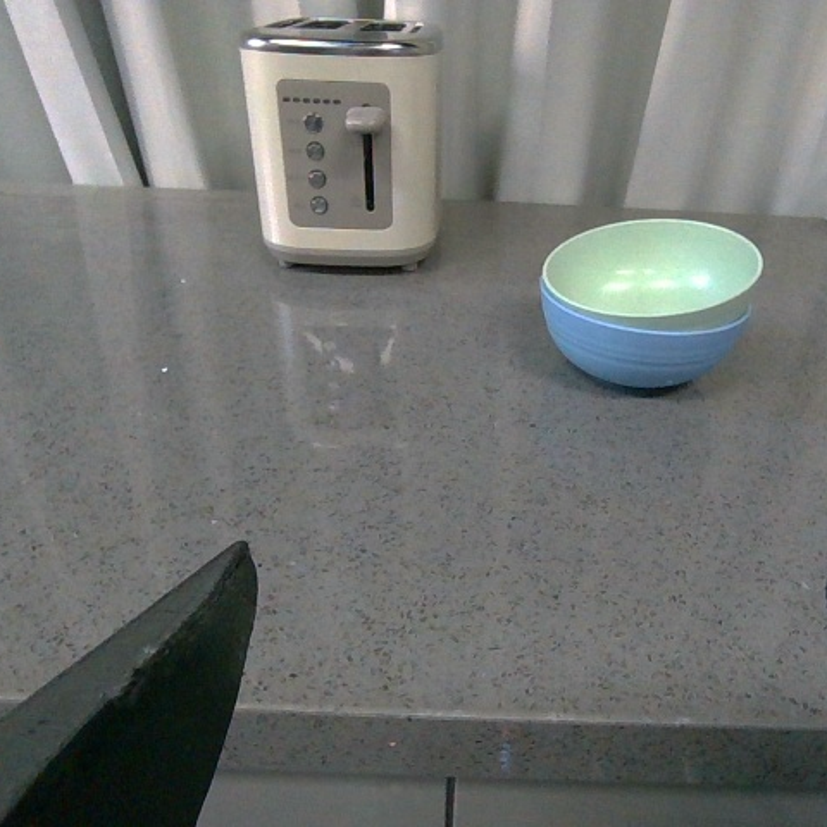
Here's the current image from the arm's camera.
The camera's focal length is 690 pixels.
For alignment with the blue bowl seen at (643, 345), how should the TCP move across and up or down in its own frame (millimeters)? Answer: To line the gripper up with the blue bowl seen at (643, 345) in its own frame, it should move 91 mm to the right and 90 mm down.
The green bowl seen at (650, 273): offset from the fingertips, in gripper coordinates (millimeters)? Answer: Move 119 mm to the right, 82 mm down and 398 mm forward.
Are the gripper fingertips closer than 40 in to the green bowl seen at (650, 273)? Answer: yes
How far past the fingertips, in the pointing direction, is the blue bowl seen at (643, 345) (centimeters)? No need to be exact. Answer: Still 29 cm.
